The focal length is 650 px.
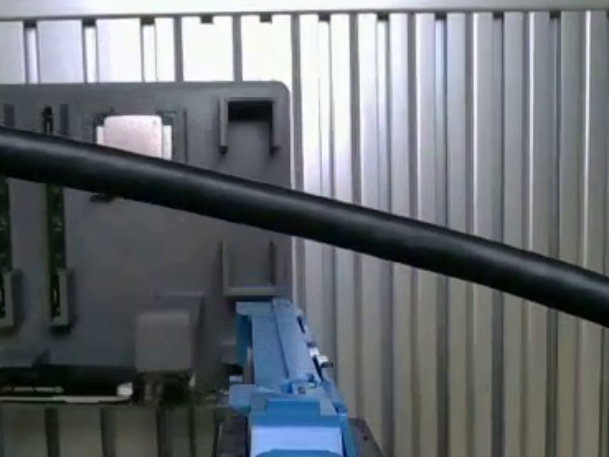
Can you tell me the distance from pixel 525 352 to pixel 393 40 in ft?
0.785

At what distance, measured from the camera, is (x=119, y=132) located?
416 mm

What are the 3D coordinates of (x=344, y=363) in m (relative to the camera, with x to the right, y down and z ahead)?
(0.028, 0.096, 0.460)

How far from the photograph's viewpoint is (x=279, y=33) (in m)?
0.450

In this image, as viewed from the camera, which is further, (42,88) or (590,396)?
(590,396)

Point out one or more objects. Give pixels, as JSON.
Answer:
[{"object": "black cable", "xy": [210, 197]}]

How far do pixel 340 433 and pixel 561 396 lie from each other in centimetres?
40.5

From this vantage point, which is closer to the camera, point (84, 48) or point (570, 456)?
point (84, 48)

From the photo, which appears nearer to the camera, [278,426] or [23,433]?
[278,426]

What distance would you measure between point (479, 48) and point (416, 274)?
162mm

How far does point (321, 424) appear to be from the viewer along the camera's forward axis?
0.127m

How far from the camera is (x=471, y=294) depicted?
1.546ft

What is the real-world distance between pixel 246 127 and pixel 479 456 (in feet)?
0.944

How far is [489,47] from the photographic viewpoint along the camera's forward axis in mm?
469

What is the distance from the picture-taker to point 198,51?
442 millimetres

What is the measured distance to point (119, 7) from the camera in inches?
17.11

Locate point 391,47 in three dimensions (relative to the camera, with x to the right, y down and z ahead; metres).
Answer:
(0.059, -0.124, 0.460)

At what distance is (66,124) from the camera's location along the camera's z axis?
0.417 meters
